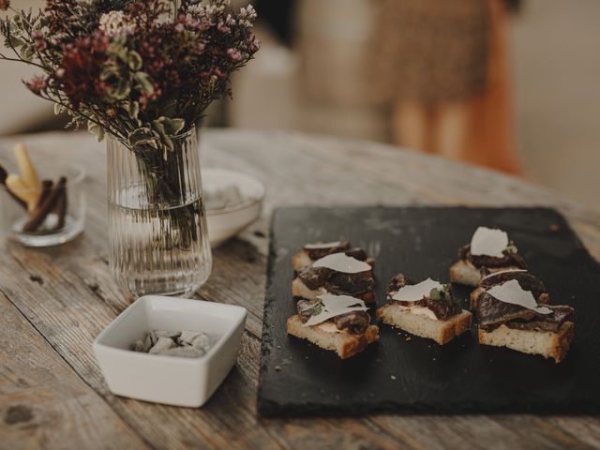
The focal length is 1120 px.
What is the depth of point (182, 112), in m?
0.852
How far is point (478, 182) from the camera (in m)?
1.254
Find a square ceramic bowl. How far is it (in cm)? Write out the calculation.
Pixel: (166, 367)
Edge pixels: (100, 365), (241, 335)
Size in the image = sqrt((241 - 100)^2 + (365 - 335)^2) = 144 px
True size ≈ 10.3 cm
Distance from the camera = focal length * true size / size in the image = 1120 * 10.3 / 144 = 80.1 cm
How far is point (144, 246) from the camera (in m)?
0.901
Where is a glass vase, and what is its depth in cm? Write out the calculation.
Pixel: (157, 217)
Edge pixels: (152, 146), (163, 294)
Size in the image = sqrt((163 - 152)^2 + (294 - 146)^2) = 148 px
True size ≈ 11.9 cm
Distance from the camera = focal length * true size / size in the image = 1120 * 11.9 / 148 = 90.1 cm
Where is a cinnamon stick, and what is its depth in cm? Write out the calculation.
Pixel: (46, 206)
Edge pixels: (26, 232), (66, 178)
Size in the image = sqrt((66 - 26)^2 + (232 - 178)^2) = 67 px
True size ≈ 6.2 cm
Distance from the camera = focal length * true size / size in the image = 1120 * 6.2 / 67 = 103.6 cm
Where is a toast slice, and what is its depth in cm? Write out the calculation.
Pixel: (425, 322)
Edge pixels: (377, 315), (468, 330)
Size in the image = sqrt((468 - 377)^2 + (330 - 315)^2) = 92 px
True size ≈ 7.1 cm
Distance from the camera = focal length * true size / size in the image = 1120 * 7.1 / 92 = 86.4 cm
